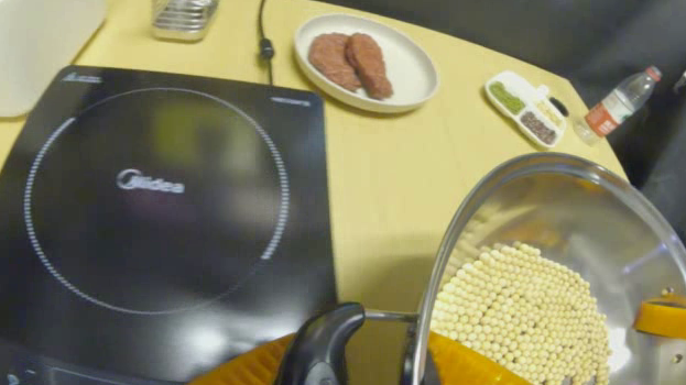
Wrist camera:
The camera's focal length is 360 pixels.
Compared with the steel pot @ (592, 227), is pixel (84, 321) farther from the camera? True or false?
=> false
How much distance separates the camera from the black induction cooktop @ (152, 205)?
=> 23.9 cm
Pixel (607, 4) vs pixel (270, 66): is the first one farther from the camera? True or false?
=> true
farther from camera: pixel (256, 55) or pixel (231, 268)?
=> pixel (256, 55)
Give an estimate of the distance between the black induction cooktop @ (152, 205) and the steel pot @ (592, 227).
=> 33.7 cm
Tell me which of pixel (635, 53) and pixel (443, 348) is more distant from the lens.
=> pixel (635, 53)
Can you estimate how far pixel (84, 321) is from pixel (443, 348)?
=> 21.9 cm
